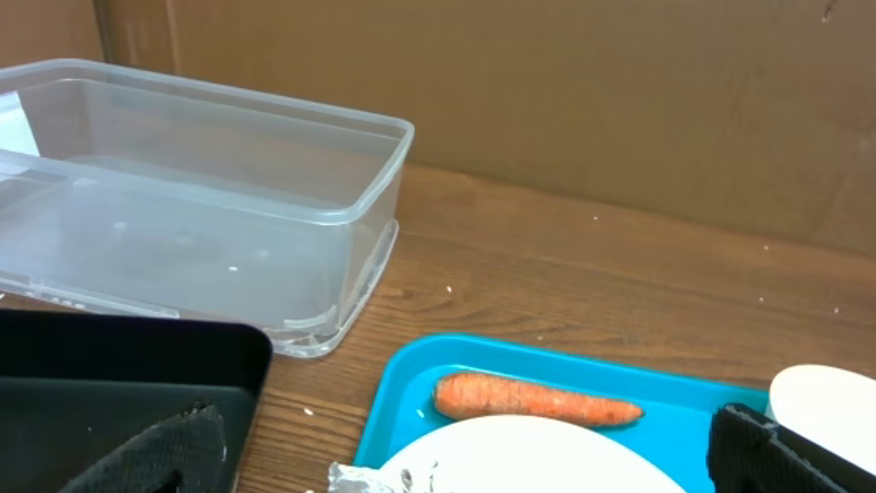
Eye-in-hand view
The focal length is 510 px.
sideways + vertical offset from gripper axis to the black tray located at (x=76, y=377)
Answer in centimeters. Go 21.5 centimeters to the left and 11.7 centimeters down.
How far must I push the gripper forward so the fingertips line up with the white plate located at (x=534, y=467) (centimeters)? 12.0 centimeters forward.
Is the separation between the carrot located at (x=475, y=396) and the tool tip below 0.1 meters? No
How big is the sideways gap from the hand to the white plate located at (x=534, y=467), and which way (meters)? 0.036 meters to the right or so.
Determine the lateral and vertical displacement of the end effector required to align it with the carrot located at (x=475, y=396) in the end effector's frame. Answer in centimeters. The sideways and vertical offset from the gripper's axis to the carrot located at (x=475, y=396) is 0.4 centimeters to the right and 13.0 centimeters down.
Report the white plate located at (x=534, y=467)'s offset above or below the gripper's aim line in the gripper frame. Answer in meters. Move 0.154 meters down.
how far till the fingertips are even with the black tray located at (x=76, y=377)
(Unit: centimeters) It's 14.6 centimeters.
